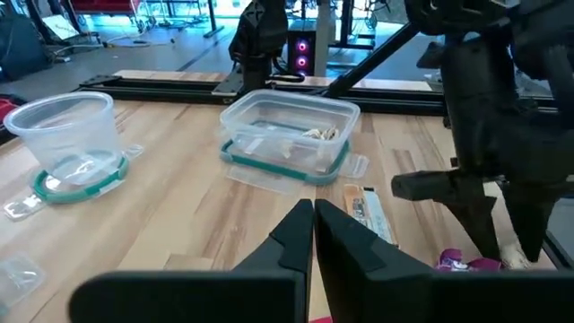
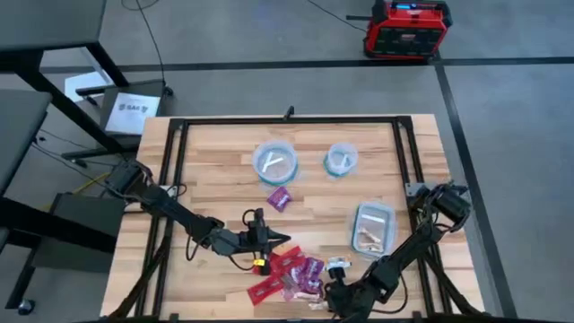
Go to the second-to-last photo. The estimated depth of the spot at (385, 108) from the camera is 554 mm.
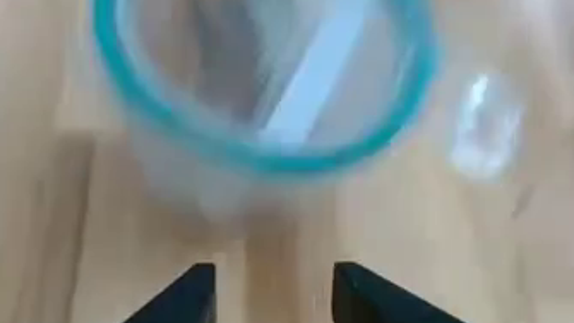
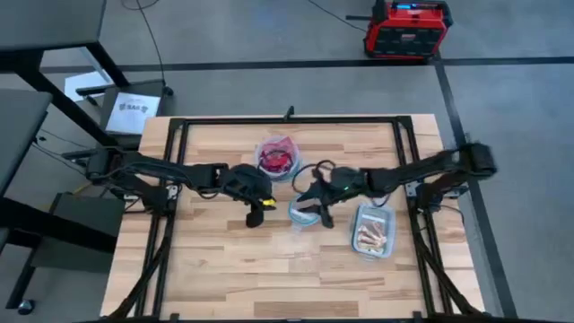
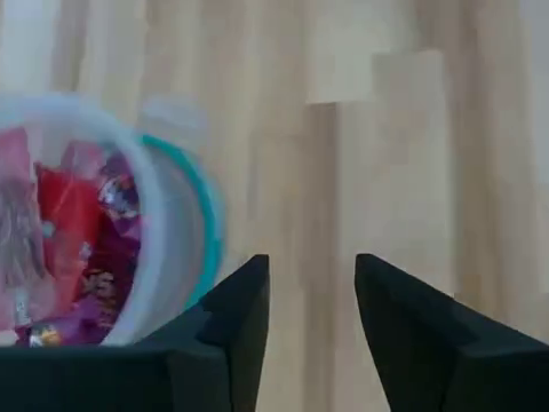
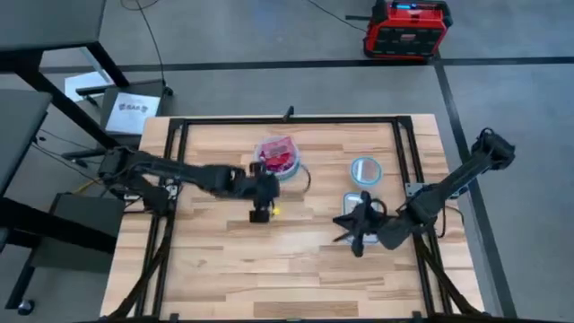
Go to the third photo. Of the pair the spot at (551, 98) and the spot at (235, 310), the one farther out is the spot at (551, 98).
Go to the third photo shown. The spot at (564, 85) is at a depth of 347 mm.
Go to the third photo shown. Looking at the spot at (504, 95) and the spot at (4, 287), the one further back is the spot at (504, 95).
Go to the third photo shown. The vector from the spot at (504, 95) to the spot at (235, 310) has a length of 202 mm.
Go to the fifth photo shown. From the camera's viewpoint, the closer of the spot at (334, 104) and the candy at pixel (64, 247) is the candy at pixel (64, 247).
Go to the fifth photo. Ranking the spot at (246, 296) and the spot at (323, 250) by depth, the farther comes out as the spot at (323, 250).
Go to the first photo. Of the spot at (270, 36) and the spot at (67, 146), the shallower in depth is the spot at (67, 146).
